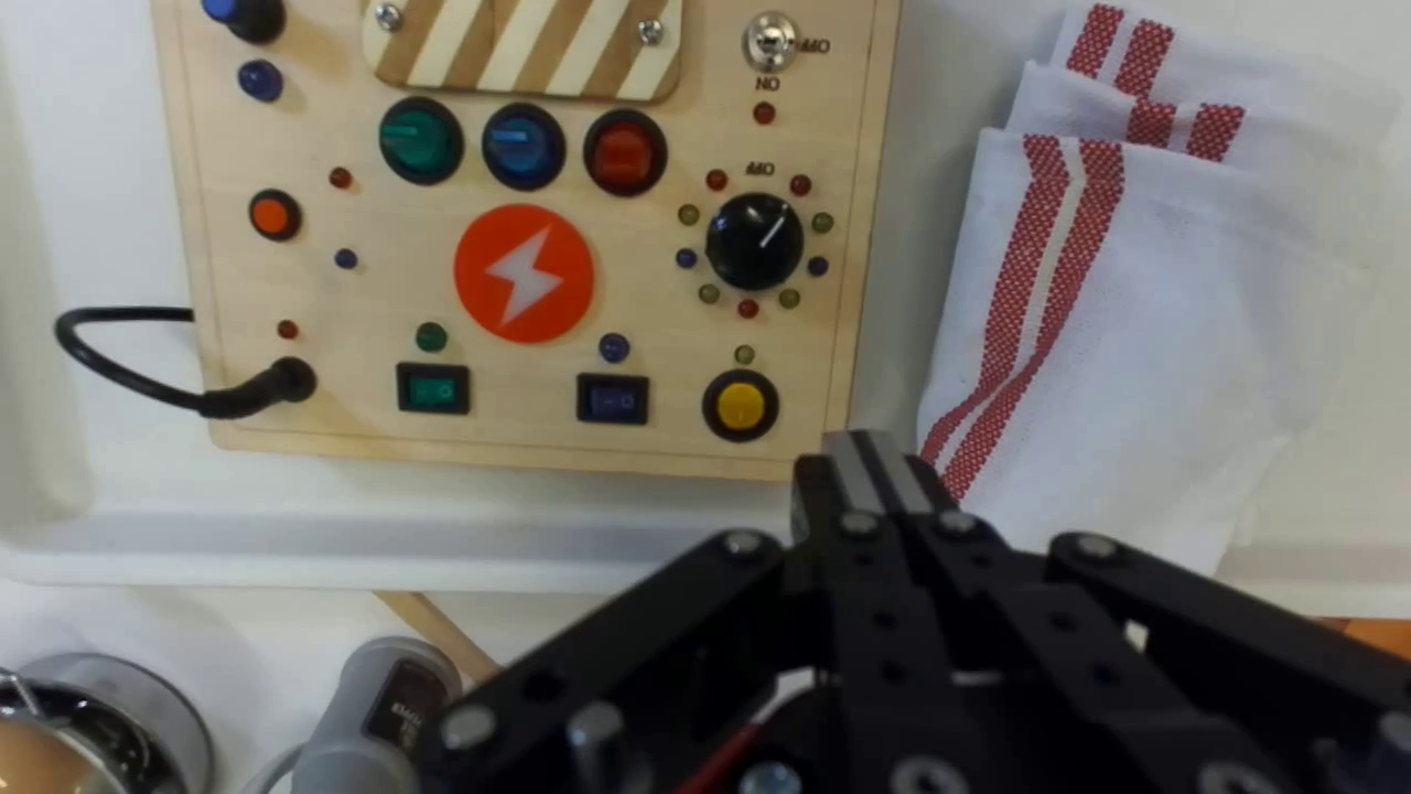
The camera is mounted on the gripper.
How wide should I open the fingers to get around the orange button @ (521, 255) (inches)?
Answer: Just about 1.5 inches.
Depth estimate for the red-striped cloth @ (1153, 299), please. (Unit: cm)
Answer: Approximately 20.2 centimetres.
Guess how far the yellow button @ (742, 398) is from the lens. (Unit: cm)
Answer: Close to 23.8 centimetres.
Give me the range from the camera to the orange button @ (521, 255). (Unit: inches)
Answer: Maybe 8.9 inches.
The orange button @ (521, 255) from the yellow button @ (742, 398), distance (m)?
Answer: About 0.075 metres, straight-line.
